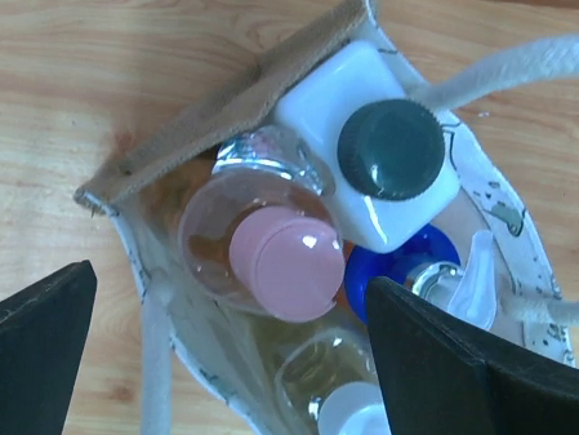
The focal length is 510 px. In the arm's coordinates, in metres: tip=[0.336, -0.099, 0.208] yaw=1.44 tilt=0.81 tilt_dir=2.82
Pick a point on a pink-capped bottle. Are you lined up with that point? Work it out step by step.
Pink-capped bottle: pixel (288, 270)
Where the gripper would land if lowered vertically: (214, 266)
Offset right in the image ≈ 0.015 m
Offset up in the image ≈ 0.005 m
Image right, in the arm's axes = (cos(yaw), sin(yaw)) = (cos(1.44), sin(1.44)) = (0.130, 0.991)
Image up, in the arm's axes = (-sin(yaw), cos(yaw)) = (-0.991, 0.130)
Move = offset right × image right + offset up × image up = 0.015 × (0.130, 0.991) + 0.005 × (-0.991, 0.130) = (-0.003, 0.016) m
Goal = tip + move = (0.336, -0.099) + (-0.003, 0.016) = (0.333, -0.083) m
Length of the move = √((-0.003)² + 0.016²) = 0.016 m
Lined up (within 0.02 m)? 0.016 < 0.02, so yes
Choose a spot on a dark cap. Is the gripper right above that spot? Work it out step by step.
Dark cap: pixel (378, 151)
Where the gripper would land if lowered vertically: (214, 266)
Offset right in the image ≈ 0.053 m
Offset up in the image ≈ 0.040 m
Image right, in the arm's axes = (cos(yaw), sin(yaw)) = (cos(1.44), sin(1.44)) = (0.130, 0.991)
Image up, in the arm's axes = (-sin(yaw), cos(yaw)) = (-0.991, 0.130)
Move = offset right × image right + offset up × image up = 0.053 × (0.130, 0.991) + 0.040 × (-0.991, 0.130) = (-0.033, 0.058) m
Goal = tip + move = (0.336, -0.099) + (-0.033, 0.058) = (0.303, -0.041) m
Length of the move = √((-0.033)² + 0.058²) = 0.067 m
Lined up (within 0.02 m)? 0.067 ≥ 0.02, so no
